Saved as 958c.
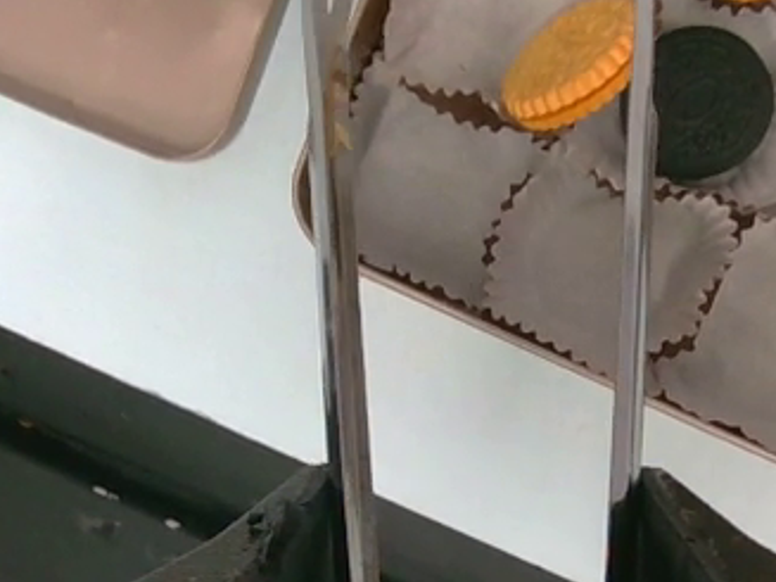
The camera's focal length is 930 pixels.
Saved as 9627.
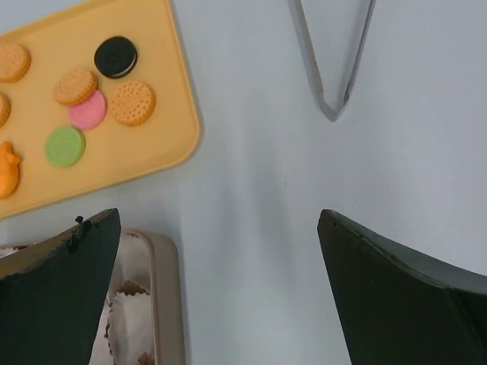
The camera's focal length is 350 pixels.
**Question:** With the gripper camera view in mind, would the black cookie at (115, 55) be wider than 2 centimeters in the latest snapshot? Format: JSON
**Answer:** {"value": true}

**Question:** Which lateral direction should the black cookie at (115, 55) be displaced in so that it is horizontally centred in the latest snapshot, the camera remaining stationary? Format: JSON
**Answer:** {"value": "right"}

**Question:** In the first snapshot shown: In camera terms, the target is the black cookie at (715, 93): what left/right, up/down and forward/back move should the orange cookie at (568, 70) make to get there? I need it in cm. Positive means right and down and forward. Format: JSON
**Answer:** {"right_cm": 4.6, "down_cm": 0.1, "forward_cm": 1.8}

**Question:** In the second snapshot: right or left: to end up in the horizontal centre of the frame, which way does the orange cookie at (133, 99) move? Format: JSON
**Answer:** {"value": "right"}

